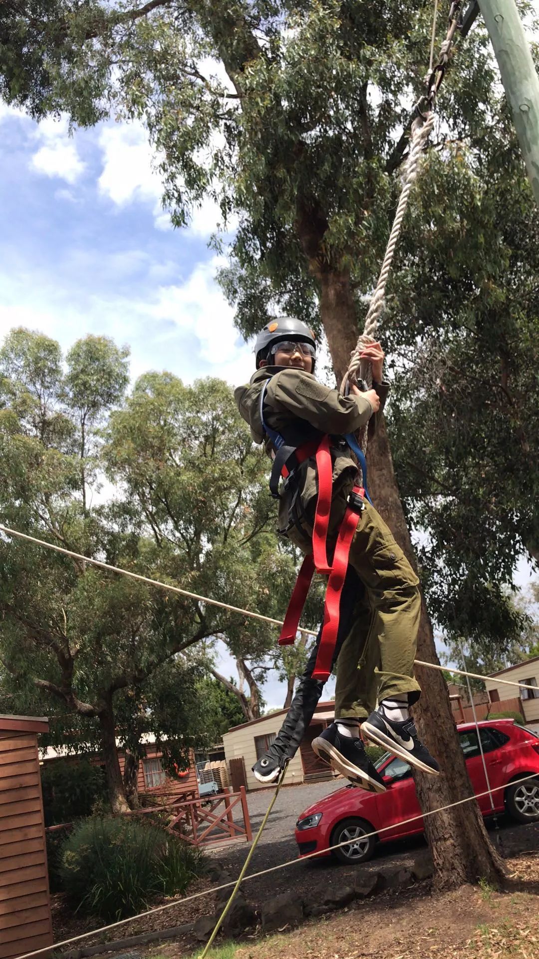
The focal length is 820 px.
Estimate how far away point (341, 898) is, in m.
9.586
